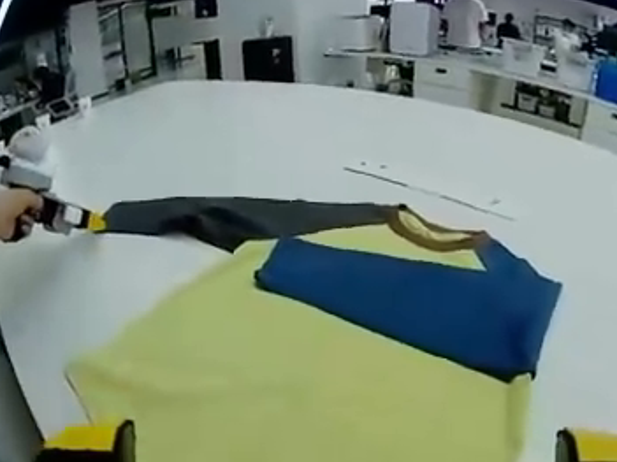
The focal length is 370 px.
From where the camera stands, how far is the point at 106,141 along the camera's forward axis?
0.933 meters

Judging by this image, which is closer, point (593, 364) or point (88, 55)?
point (593, 364)

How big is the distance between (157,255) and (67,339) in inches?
6.10

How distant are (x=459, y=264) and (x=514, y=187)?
0.265 meters

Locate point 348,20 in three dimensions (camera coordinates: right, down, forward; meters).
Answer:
(0.281, -1.628, 2.506)

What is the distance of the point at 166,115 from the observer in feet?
3.586

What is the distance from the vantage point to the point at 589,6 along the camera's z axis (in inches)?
147.30

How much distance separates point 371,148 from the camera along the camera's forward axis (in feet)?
2.282

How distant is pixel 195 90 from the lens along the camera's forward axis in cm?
140.7

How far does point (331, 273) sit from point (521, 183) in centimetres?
40.4

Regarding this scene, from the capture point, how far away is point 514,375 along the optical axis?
24.9cm

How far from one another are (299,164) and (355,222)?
0.223 m

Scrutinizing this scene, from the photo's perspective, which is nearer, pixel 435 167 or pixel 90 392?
pixel 90 392

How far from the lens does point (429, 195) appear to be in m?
0.527

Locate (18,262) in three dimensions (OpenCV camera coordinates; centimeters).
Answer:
(-46.0, 4.0, 45.1)

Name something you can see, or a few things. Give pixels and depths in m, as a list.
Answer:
- white table (194, 125): 0.933 m
- yellow long-sleeved cloth shirt (319, 424): 0.241 m

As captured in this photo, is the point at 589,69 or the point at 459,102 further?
the point at 459,102

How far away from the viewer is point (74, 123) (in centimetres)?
127.6
